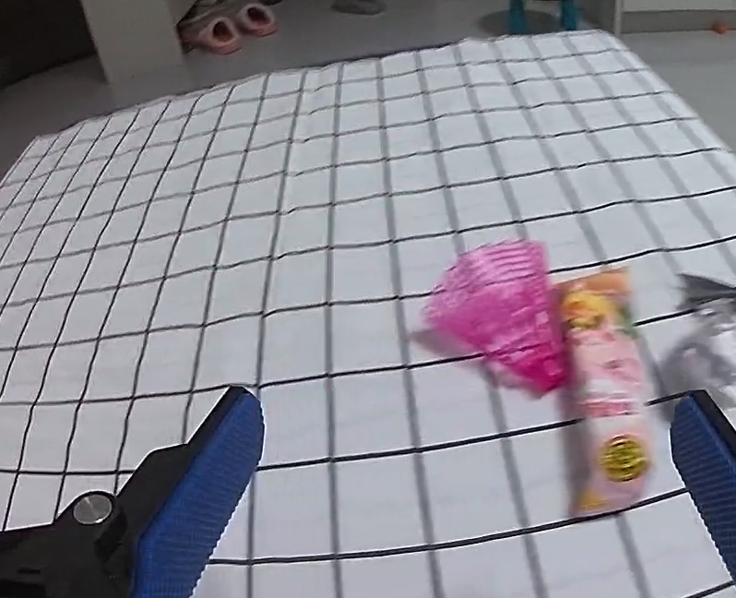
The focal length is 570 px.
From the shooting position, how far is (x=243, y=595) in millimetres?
213

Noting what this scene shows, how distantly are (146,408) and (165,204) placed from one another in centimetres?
19.1

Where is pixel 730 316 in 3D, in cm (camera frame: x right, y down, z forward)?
(16.2, 1.1, 21.8)

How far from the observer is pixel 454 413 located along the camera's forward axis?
256 millimetres

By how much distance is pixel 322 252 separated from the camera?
1.142 ft

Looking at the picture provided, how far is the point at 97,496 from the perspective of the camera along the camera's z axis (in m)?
0.079

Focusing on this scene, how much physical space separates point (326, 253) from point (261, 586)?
199mm

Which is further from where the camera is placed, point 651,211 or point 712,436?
point 651,211

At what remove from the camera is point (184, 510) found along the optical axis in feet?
0.277

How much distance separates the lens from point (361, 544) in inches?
8.71

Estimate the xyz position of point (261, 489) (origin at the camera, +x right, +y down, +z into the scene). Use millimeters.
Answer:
(-51, 87, 247)

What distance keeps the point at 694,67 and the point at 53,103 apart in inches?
92.93

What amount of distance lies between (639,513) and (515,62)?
0.427 m

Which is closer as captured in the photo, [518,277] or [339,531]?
[339,531]

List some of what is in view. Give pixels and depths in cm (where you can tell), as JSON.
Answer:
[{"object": "crumpled clear wrapper", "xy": [713, 356]}, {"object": "checked tablecloth", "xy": [247, 195], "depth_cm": 40.7}, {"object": "pink foam net", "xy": [501, 321]}, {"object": "pink snack wrapper", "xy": [605, 394], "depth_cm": 22.0}]

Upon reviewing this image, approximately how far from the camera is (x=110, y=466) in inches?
10.52

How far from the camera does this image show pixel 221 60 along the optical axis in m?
1.850

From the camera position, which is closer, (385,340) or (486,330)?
(486,330)
